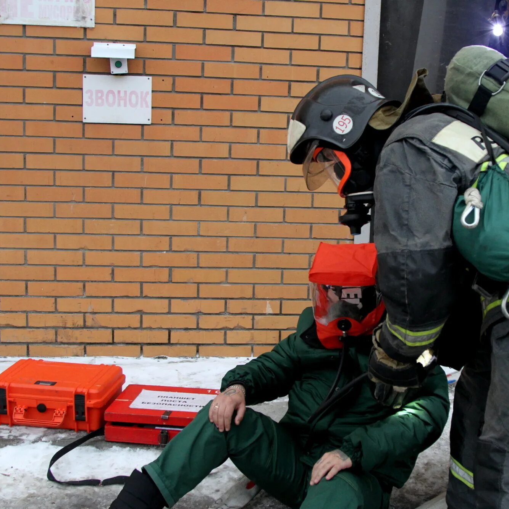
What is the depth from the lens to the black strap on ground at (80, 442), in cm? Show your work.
Edge pixels: (47, 476), (128, 476)
Actual size across the line of sight ≈ 32.0 cm
Apparent size = 128 − 47 = 81 px
Focal length ≈ 610 px
Distance = focal length × actual size / apparent size = 610 × 32.0 / 81 = 241.0 cm
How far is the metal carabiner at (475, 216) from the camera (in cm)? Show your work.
Edge pixels: (469, 205), (469, 228)
Actual size across the line of sight ≈ 6.3 cm
Apparent size = 228 − 205 = 23 px
Distance = focal length × actual size / apparent size = 610 × 6.3 / 23 = 167.1 cm
